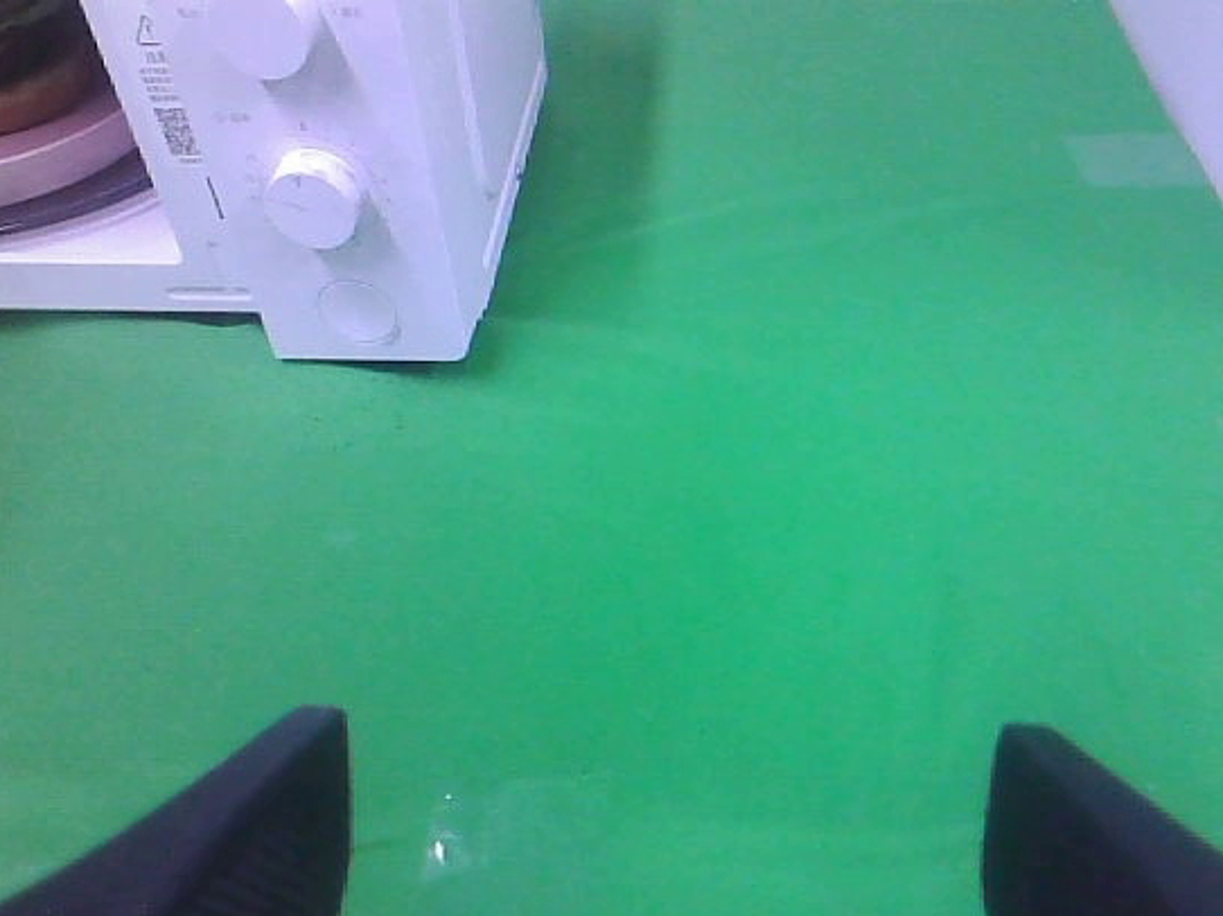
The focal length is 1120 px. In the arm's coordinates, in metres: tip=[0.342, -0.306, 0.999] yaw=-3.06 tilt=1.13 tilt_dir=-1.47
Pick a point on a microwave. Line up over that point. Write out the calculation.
Microwave: pixel (305, 163)
Where the gripper would land: below the picture
Offset right in the picture ≈ -0.146 m
Offset up in the picture ≈ 0.343 m
Picture right, in the arm's axes = (cos(yaw), sin(yaw)) = (cos(-3.06), sin(-3.06)) = (-0.997, -0.082)
Picture up, in the arm's axes = (-sin(yaw), cos(yaw)) = (0.082, -0.997)
Move = offset right * picture right + offset up * picture up = -0.146 * (-0.997, -0.082) + 0.343 * (0.082, -0.997) = (0.174, -0.330) m
Goal = tip + move = (0.342, -0.306) + (0.174, -0.330) = (0.516, -0.636) m
Length of the move = sqrt(0.174^2 + (-0.330)^2) = 0.373 m
Lined up already (within 0.02 m)? 0.373 >= 0.02, so no
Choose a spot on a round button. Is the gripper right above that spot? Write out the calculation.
Round button: pixel (355, 310)
Where the gripper would land: below the picture
Offset right in the picture ≈ -0.145 m
Offset up in the picture ≈ 0.352 m
Picture right, in the arm's axes = (cos(yaw), sin(yaw)) = (cos(-3.06), sin(-3.06)) = (-0.997, -0.082)
Picture up, in the arm's axes = (-sin(yaw), cos(yaw)) = (0.082, -0.997)
Move = offset right * picture right + offset up * picture up = -0.145 * (-0.997, -0.082) + 0.352 * (0.082, -0.997) = (0.173, -0.339) m
Goal = tip + move = (0.342, -0.306) + (0.173, -0.339) = (0.515, -0.645) m
Length of the move = sqrt(0.173^2 + (-0.339)^2) = 0.381 m
Lined up (within 0.02 m)? 0.381 >= 0.02, so no
